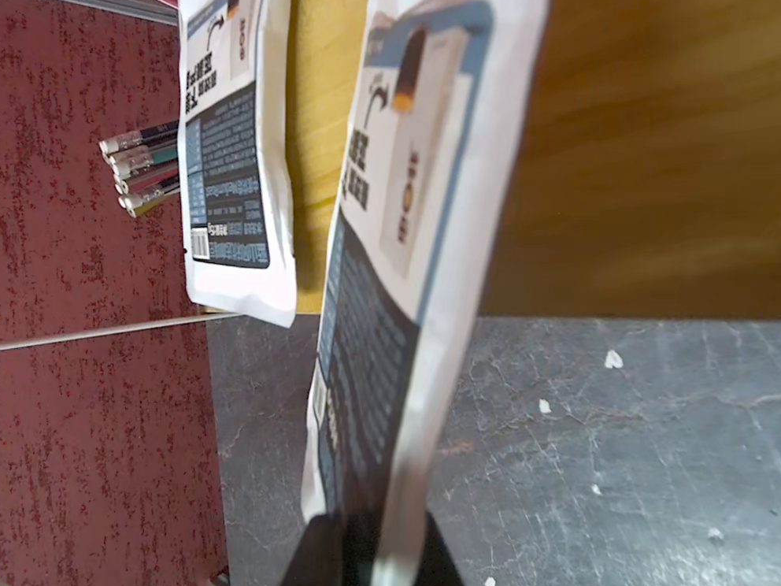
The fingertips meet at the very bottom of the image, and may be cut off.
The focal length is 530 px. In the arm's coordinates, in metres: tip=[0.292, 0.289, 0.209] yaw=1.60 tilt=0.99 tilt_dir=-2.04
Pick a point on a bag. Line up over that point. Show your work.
Bag: at (233, 7)
Where the gripper would land: (760, 368)
Gap right in the picture ≈ -0.106 m
Gap up in the picture ≈ 0.123 m
Picture right, in the arm's axes = (cos(yaw), sin(yaw)) = (cos(1.60), sin(1.60)) = (-0.029, 1.000)
Picture up, in the arm's axes = (-sin(yaw), cos(yaw)) = (-1.000, -0.029)
Move = gap right × picture right + gap up × picture up = -0.106 × (-0.029, 1.000) + 0.123 × (-1.000, -0.029) = (-0.120, -0.110) m
Goal = tip + move = (0.292, 0.289) + (-0.120, -0.110) = (0.172, 0.179) m
Distance to move = √((-0.120)² + (-0.110)²) = 0.163 m
Lined up before moving (within 0.02 m)? 0.163 ≥ 0.02, so no
